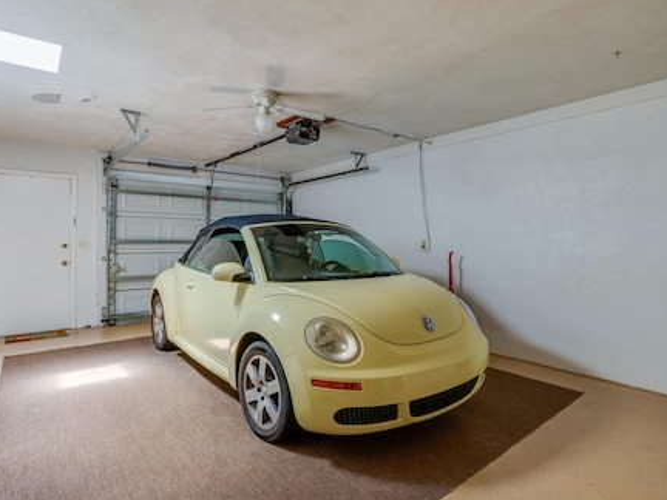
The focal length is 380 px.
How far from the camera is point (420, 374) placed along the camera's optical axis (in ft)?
6.59

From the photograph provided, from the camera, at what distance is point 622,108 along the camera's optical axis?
3147 mm

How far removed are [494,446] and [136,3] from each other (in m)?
3.30

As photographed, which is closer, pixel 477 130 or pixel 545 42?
pixel 545 42

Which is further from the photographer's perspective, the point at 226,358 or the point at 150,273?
the point at 150,273

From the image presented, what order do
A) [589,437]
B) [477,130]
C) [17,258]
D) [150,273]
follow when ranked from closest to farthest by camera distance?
[589,437], [477,130], [17,258], [150,273]

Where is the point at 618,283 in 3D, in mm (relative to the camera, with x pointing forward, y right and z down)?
(3232, 2607, 300)

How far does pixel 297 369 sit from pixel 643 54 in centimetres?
323

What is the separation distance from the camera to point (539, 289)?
382cm

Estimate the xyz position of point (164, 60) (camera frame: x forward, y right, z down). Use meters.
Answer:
(2.87, -1.23, -1.40)

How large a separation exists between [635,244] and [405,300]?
93.4 inches

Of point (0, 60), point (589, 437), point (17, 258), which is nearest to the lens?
point (589, 437)

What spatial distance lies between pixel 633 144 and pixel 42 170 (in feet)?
23.2

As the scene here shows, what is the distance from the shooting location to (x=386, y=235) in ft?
18.2

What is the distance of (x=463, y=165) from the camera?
4489mm

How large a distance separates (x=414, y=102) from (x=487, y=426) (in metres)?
2.86

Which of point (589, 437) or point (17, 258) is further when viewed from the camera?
point (17, 258)

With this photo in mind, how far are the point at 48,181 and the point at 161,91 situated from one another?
127 inches

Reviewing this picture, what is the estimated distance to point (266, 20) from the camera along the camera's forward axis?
2.30 metres

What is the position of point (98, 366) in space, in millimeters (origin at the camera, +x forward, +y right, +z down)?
(3921, -2258, 1128)

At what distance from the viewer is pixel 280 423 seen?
225 centimetres

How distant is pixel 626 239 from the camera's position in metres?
3.17

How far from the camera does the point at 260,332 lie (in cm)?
238
